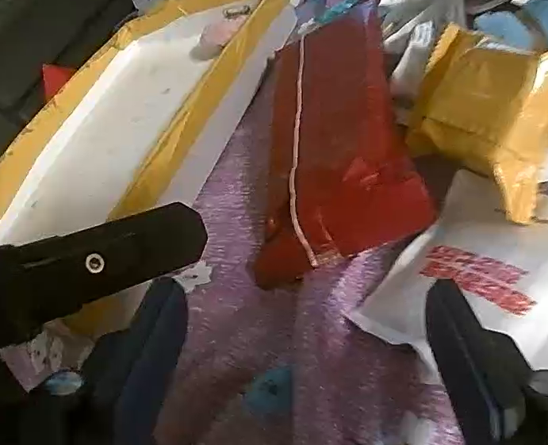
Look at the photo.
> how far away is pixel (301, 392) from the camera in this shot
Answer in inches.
6 inches
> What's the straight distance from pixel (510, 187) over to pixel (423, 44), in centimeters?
11 centimeters
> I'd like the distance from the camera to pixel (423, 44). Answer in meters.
0.23 meters
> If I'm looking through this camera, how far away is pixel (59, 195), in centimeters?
34 centimeters
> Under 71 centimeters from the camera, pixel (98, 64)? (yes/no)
yes
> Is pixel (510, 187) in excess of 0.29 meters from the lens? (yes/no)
no
